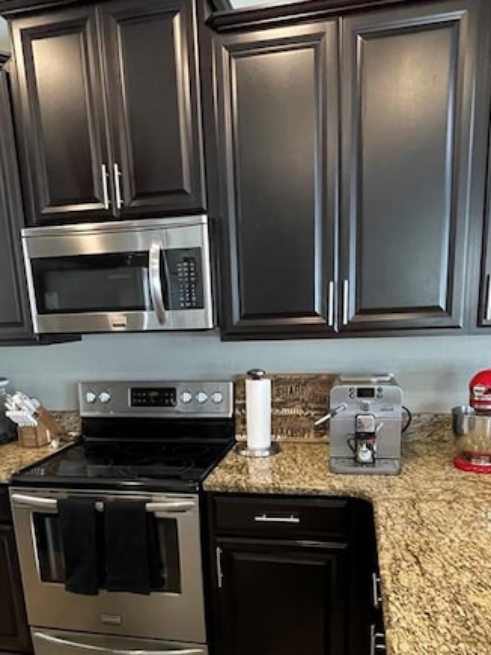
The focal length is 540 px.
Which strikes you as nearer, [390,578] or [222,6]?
[390,578]

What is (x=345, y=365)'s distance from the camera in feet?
7.85

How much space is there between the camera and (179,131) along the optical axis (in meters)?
2.14

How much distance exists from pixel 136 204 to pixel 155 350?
719mm

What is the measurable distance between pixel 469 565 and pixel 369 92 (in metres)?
1.58

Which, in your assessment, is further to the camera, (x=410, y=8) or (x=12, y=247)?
(x=12, y=247)

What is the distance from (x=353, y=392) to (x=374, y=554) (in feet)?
1.95

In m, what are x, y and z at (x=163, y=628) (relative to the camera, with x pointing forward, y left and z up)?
(1.93, 0.32, -1.19)

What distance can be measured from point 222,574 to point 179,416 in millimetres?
805

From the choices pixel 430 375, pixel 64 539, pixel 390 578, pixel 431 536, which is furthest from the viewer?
pixel 430 375

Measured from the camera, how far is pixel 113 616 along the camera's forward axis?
1.96m

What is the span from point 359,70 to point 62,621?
2.35 meters

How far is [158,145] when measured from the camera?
7.06ft

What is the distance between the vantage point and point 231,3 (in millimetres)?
2452

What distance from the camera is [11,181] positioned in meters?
2.34

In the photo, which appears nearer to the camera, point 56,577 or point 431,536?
point 431,536

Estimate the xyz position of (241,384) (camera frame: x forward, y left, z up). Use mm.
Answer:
(2486, 16, -288)

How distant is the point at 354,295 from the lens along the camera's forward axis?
2.06 meters

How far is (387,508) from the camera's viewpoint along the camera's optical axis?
160cm

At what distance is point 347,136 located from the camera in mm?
2046

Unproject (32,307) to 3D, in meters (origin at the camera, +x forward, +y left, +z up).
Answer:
(2.29, 0.88, 0.05)

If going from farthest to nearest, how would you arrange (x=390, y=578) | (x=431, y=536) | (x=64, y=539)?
(x=64, y=539) > (x=431, y=536) > (x=390, y=578)

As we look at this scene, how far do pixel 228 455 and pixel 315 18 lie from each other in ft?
5.21
